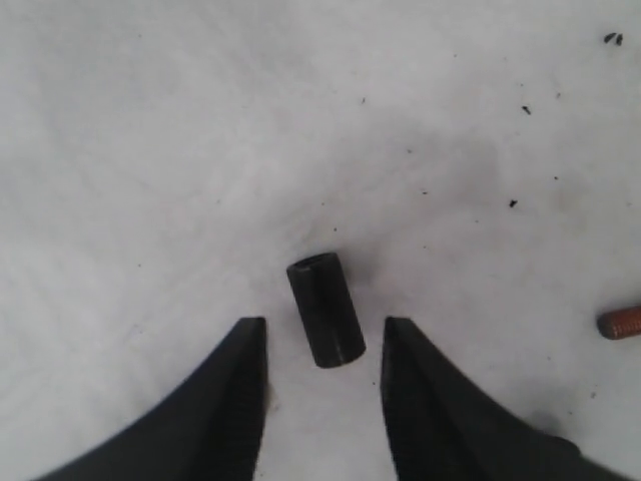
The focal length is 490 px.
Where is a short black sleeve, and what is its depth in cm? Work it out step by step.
Location: (327, 310)
Endpoints: (310, 257), (344, 364)
Span in the image = sqrt((344 - 310)**2 + (364 - 257)**2) = 112 px
Actual span ~ 3.7 cm
Distance from the camera = focal length * actual span / span in the image = 490 * 3.7 / 112 = 16.2 cm
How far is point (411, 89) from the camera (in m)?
0.174
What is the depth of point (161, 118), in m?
0.163
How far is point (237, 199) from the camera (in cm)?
16.9
